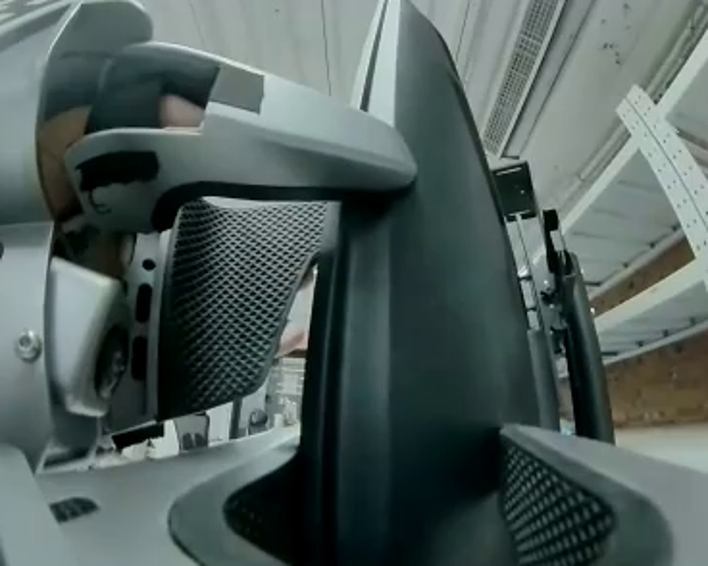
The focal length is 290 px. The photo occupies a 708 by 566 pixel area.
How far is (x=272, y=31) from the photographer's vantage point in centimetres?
130.9

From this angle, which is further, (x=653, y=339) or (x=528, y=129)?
(x=528, y=129)

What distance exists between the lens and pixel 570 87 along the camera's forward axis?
38.94 inches

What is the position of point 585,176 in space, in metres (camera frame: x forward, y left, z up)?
(1.357, -1.382, 0.675)

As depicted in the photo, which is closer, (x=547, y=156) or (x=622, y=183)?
(x=622, y=183)

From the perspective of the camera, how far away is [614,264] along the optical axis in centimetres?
111.5

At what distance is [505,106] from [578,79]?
39.8 cm

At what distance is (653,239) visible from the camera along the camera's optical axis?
877 millimetres

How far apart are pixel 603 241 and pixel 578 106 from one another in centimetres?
73.1

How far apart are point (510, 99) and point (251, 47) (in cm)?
146.3

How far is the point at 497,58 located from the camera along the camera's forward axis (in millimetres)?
1233

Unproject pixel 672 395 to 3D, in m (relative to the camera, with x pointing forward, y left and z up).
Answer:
(0.774, -1.408, -0.522)

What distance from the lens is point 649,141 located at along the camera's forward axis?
47.7cm

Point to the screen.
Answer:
[424,380]

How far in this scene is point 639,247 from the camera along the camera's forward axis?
37.19 inches

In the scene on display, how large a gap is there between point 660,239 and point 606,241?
29.4 centimetres

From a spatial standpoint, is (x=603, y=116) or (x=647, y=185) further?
(x=603, y=116)

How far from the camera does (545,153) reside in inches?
54.00
